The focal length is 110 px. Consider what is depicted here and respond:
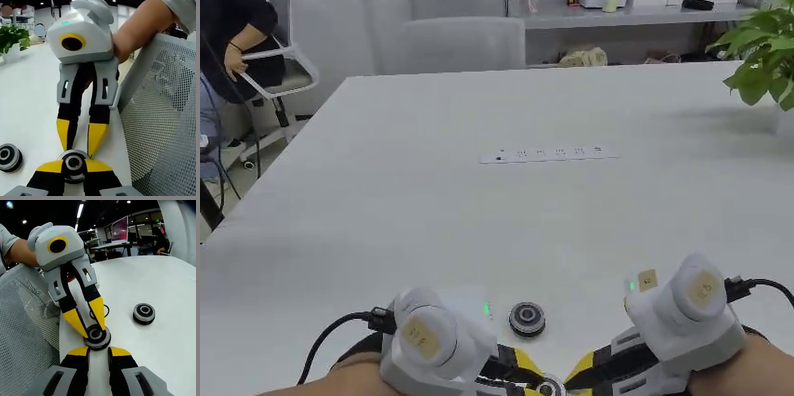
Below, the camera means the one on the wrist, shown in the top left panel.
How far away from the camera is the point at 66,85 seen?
0.533ft

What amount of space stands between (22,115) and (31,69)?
32.3cm

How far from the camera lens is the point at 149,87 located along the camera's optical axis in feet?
0.70

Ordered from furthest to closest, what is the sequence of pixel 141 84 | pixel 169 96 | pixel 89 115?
pixel 141 84
pixel 89 115
pixel 169 96

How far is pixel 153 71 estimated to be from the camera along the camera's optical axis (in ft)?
0.69

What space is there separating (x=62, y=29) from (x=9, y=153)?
16.3 cm

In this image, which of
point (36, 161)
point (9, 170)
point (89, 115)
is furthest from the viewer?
point (89, 115)

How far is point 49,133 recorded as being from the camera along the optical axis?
0.547 feet

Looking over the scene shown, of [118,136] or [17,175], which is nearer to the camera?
[17,175]

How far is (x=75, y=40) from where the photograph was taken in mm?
110

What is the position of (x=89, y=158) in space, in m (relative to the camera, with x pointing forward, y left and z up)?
(0.123, 0.008, -0.073)

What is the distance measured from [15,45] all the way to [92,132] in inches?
31.26

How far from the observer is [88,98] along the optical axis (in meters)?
0.27

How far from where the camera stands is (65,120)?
144 mm

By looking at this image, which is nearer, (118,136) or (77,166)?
(77,166)

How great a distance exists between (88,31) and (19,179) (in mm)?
193

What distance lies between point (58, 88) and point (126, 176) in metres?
0.16

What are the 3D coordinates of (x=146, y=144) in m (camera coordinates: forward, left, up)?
(0.168, -0.083, -0.074)

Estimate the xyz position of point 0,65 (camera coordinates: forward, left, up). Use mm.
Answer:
(555, 660, 255)

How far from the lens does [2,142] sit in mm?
129

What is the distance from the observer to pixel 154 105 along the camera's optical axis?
0.19m

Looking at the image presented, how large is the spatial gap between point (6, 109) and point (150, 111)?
30.1cm

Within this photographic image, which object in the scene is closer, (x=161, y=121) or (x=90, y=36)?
(x=90, y=36)
